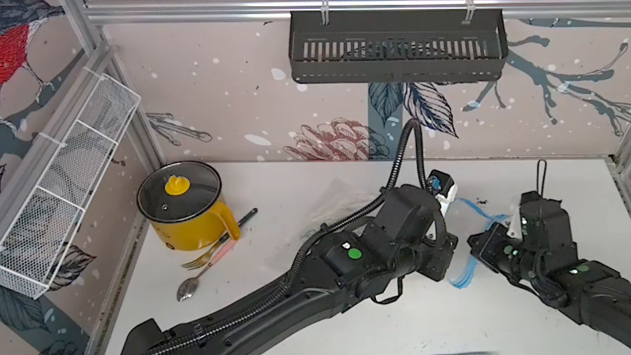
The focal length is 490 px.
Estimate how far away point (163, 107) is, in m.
1.145
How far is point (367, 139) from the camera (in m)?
1.225
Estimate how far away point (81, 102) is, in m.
0.866
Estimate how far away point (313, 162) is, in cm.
126.9
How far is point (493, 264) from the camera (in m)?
0.794
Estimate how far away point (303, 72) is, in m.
0.930
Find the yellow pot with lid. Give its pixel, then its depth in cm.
(185, 207), 98.3 cm
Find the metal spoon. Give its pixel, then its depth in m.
(188, 288), 1.010 m
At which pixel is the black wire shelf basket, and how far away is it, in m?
(329, 46), 0.956 m
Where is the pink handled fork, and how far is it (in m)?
(193, 277), 1.009 m
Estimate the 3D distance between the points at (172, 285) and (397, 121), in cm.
63.6
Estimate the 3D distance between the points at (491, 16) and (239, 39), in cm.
51.0
